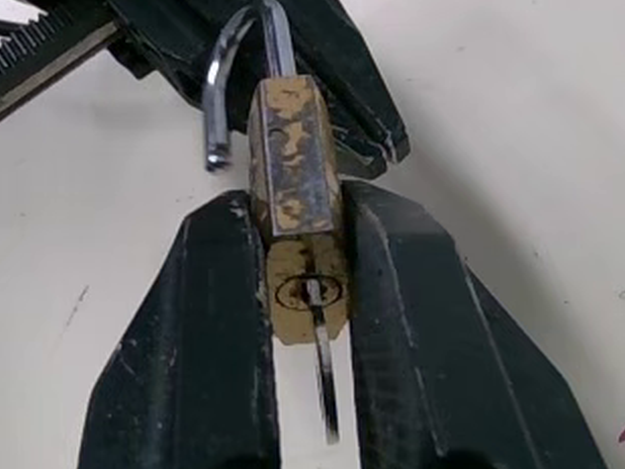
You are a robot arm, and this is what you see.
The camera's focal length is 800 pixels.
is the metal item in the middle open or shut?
It's open, with the free end of its curved bar out of the body.

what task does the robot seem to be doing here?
Looks like it's handling or unlocking a padlock, with what looks like a key in the keyhole.

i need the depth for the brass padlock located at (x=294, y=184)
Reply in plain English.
Somewhere near 9.2 cm.

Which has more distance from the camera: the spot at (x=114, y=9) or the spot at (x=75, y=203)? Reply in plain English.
The spot at (x=75, y=203) is farther.

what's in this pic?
A worn brass padlock with a thin metal piece, probably a key, in its keyhole, sitting between dark gripper jaws over a scuffed white surface, with another dark jaw-like tool behind it.

